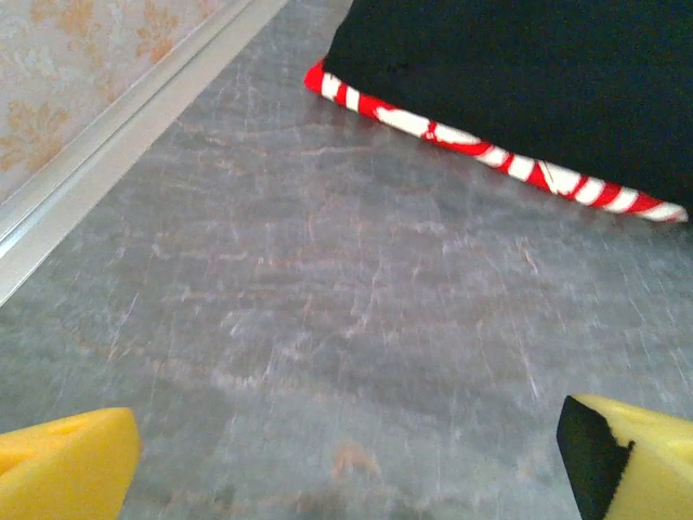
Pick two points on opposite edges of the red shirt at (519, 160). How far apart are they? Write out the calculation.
Physical size ≈ 23.6 cm
Edges: (306, 74), (668, 220)
Size in pixels = √((668 − 306)² + (220 − 74)²) = 390 px
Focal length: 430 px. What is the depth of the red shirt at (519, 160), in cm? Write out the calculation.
Depth = focal length × physical size ÷ size in pixels = 430 × 23.6 ÷ 390 = 26.0 cm
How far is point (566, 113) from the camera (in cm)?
22.3
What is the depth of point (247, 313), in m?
0.20
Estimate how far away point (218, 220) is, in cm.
22.6
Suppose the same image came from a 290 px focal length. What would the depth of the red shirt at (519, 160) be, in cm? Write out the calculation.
Depth = focal length × physical size ÷ size in pixels = 290 × 23.6 ÷ 390 = 17.5 cm
